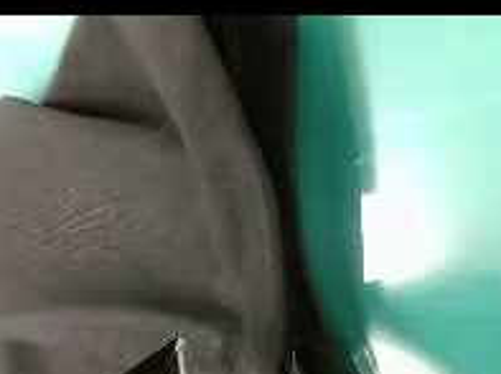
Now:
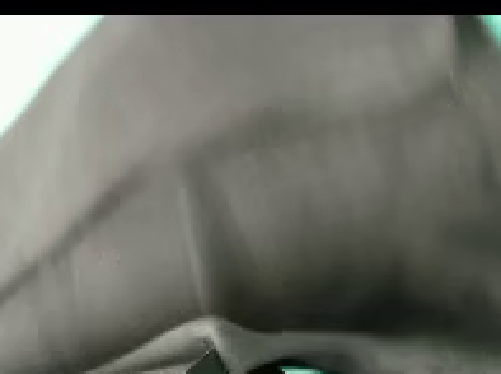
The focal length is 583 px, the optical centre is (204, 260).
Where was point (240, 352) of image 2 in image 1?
on the gripper
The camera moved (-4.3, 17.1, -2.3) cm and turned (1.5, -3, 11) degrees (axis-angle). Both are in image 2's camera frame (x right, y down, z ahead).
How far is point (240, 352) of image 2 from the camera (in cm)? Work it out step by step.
In image 1: it moves with the camera, so can't triangulate
Depth by eye ≈ 15.0 cm
